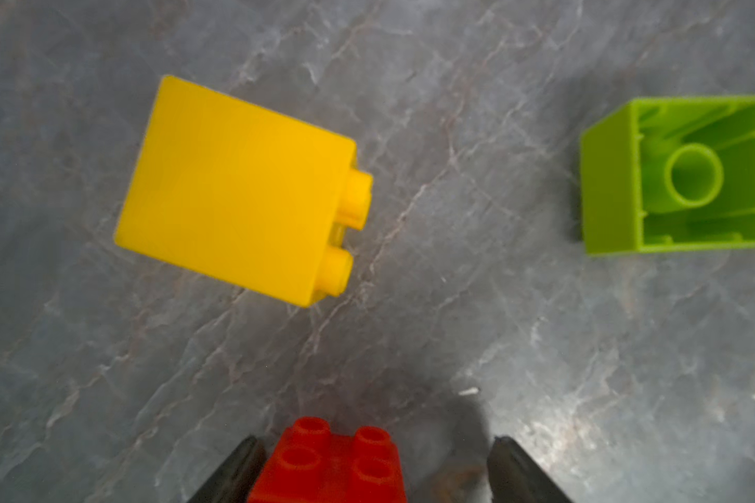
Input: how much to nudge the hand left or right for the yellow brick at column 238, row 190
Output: 0.026m left to line up with the yellow brick at column 238, row 190.
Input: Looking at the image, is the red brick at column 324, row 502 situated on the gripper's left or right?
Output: From what I can see, left.
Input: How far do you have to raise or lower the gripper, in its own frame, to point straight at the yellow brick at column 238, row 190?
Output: Moving 0.071m up aligns it.
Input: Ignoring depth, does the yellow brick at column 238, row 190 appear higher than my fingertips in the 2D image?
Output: Yes.
